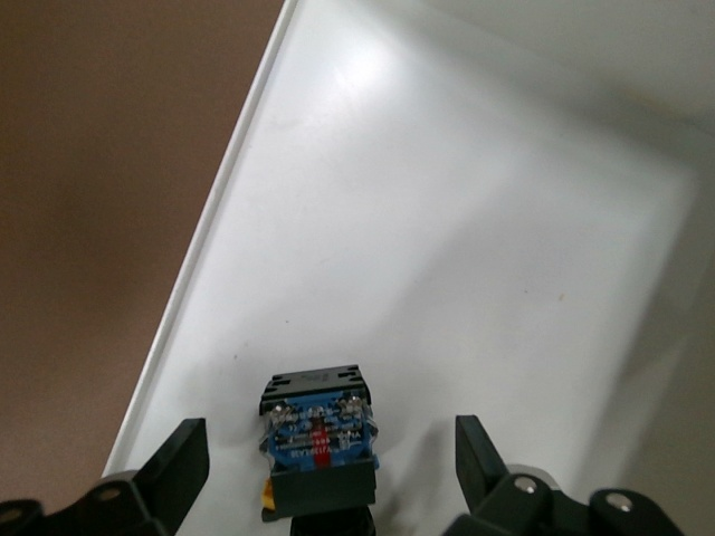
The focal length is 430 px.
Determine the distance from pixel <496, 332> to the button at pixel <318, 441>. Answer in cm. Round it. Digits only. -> 8
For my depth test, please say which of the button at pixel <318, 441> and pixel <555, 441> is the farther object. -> pixel <555, 441>
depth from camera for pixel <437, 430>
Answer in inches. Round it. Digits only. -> 7
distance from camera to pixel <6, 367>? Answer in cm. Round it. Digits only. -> 20
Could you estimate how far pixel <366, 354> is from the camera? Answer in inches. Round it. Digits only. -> 6
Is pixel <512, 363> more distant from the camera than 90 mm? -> yes
